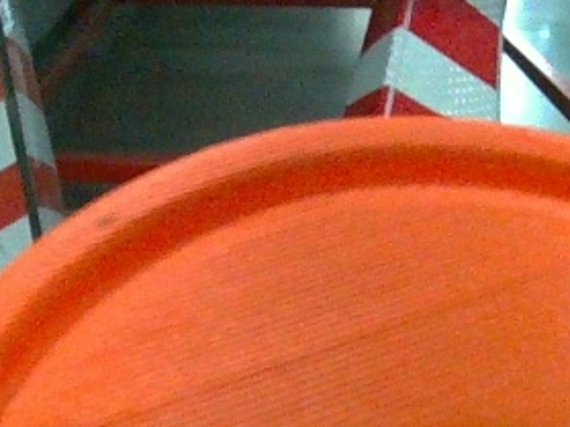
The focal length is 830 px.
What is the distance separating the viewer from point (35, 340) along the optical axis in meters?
0.083

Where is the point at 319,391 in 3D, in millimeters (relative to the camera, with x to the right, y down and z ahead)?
(3, 17, 78)

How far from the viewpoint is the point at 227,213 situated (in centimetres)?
9.2

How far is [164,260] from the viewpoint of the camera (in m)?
0.089

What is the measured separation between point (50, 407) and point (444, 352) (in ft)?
0.127

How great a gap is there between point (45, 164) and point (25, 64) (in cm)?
12.1

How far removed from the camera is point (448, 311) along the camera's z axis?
0.083 metres

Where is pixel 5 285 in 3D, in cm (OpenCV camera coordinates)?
(-3.0, 0.8, 8.6)

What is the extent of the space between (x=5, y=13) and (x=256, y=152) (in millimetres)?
863

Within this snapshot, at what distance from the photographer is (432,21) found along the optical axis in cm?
92.5

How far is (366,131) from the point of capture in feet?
0.319

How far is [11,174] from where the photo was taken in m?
0.903

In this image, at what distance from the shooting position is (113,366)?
81 mm

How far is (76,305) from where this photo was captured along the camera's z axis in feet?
0.280

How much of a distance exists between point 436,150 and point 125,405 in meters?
0.045

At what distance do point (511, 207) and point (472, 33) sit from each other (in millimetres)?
885

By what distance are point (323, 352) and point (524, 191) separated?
3.1cm

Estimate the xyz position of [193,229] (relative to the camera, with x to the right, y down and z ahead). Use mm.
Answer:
(-10, 2, 91)
